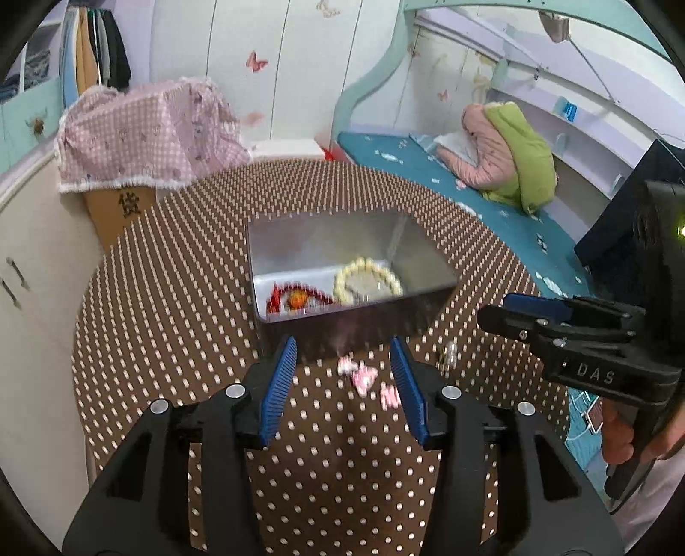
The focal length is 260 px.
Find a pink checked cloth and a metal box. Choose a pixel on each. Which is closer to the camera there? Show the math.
Pink checked cloth: at (170, 134), depth ~ 59.1 cm
Metal box: at (293, 248), depth ~ 22.7 cm
Depths: 22.7 < 59.1
Answer: metal box
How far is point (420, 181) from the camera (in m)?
1.150
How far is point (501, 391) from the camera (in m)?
0.191
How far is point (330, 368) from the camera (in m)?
0.192
